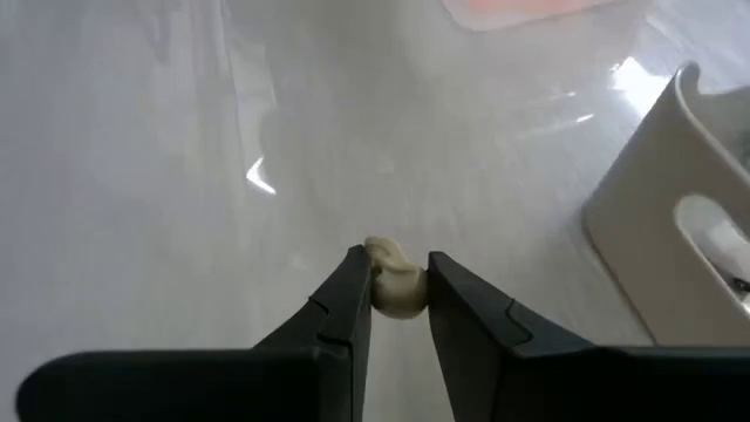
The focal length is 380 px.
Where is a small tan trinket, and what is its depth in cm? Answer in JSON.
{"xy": [394, 285], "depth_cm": 10.8}
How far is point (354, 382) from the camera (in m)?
0.065
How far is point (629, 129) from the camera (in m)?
0.218
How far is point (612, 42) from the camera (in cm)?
25.5
